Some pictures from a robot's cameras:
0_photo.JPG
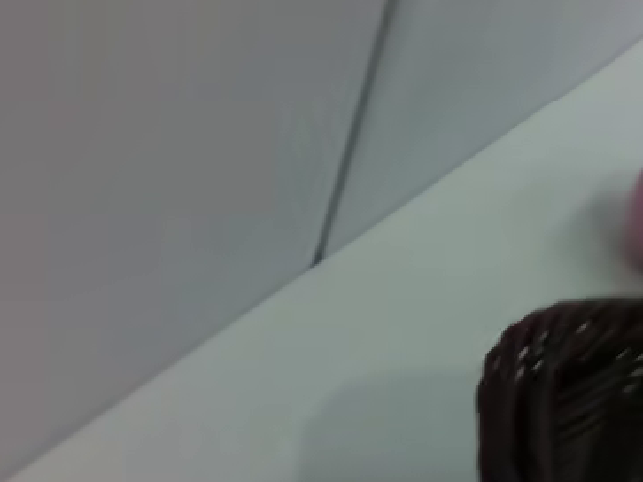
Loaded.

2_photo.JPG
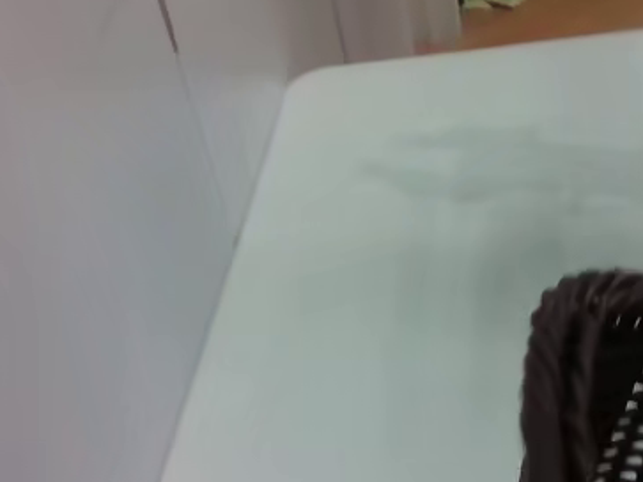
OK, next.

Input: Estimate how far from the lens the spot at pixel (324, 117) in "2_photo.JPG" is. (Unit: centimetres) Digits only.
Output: 75.0
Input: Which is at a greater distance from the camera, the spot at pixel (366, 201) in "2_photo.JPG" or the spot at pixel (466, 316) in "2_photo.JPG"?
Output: spot at pixel (366, 201) in "2_photo.JPG"
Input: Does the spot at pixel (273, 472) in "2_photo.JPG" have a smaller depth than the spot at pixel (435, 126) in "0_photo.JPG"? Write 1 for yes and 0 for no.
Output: 0
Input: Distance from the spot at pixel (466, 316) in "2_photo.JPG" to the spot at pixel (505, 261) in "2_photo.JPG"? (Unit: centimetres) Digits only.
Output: 4.9
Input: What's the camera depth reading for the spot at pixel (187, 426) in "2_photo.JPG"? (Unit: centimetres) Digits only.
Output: 51.2
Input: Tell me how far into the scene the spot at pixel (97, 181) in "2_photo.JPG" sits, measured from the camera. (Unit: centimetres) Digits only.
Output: 44.1
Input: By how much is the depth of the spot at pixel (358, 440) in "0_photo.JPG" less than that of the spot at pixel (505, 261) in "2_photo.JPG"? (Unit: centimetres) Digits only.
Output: 21.3
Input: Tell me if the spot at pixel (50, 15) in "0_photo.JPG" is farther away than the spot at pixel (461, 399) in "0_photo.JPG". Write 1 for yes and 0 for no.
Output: 0
